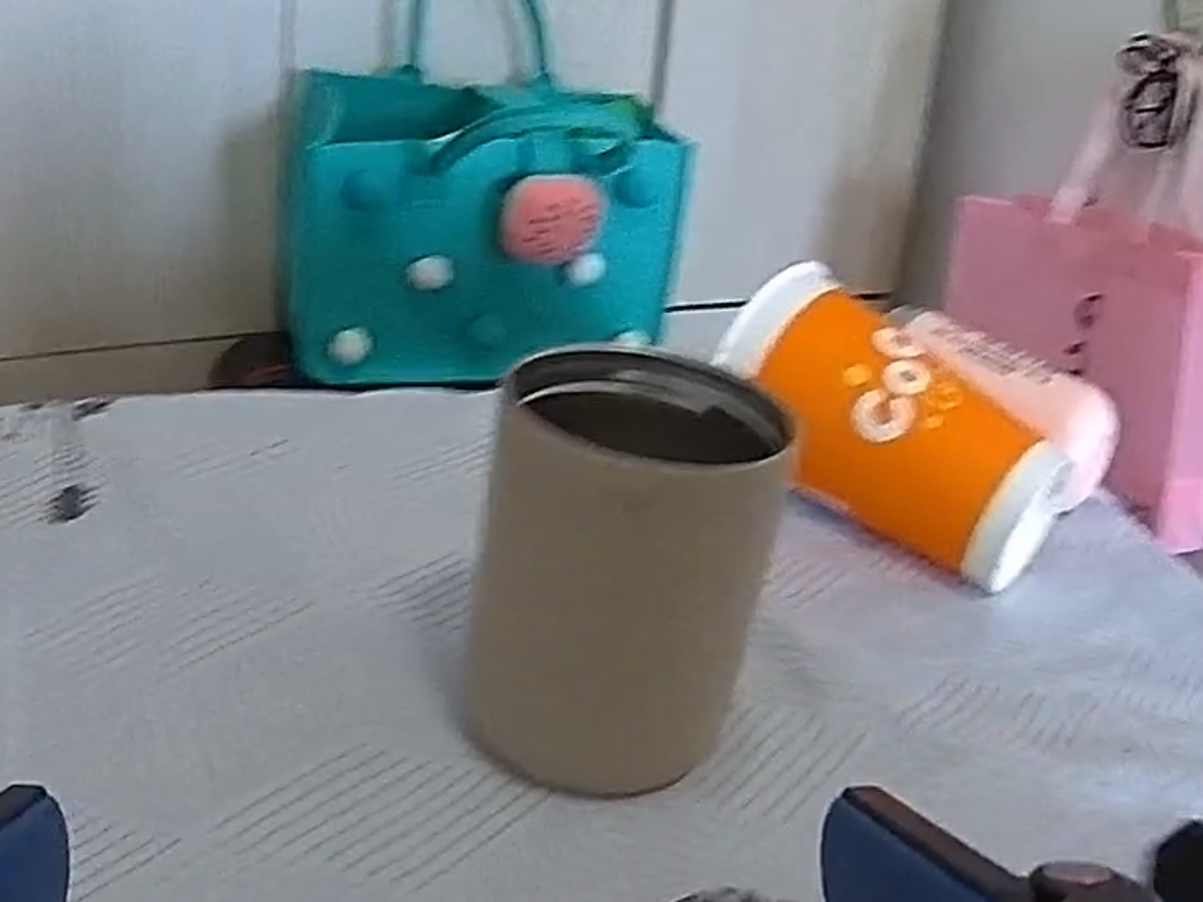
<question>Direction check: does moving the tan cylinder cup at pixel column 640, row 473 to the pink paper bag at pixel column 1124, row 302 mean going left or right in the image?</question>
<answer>right</answer>
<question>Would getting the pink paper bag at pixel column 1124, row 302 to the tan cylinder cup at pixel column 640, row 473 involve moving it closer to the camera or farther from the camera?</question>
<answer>closer</answer>
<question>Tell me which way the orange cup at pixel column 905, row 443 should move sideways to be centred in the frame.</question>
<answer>left</answer>
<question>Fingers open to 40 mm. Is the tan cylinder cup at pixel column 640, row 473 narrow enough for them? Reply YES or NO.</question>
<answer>NO</answer>
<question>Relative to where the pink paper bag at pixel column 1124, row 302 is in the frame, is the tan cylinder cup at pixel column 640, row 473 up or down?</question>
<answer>down</answer>
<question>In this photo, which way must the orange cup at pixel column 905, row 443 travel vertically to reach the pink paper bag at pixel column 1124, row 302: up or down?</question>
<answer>up</answer>
